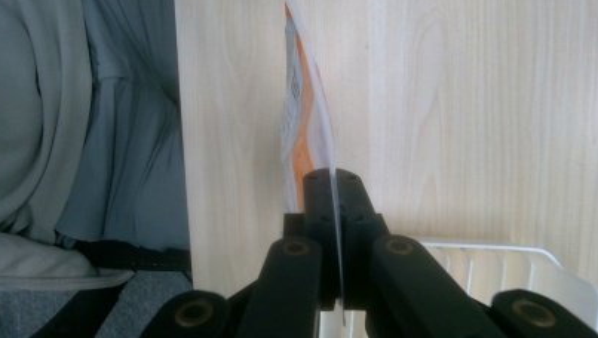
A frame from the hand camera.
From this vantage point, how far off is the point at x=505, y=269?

It's about 29.9 cm away.

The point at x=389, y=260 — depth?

It's 6.8 cm away.

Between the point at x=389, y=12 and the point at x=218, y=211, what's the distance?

Estimated: 26.5 cm.

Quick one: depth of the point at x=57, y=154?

That's 33.4 cm.

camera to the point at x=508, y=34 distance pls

32.9 cm or so.

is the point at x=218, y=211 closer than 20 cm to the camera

nope

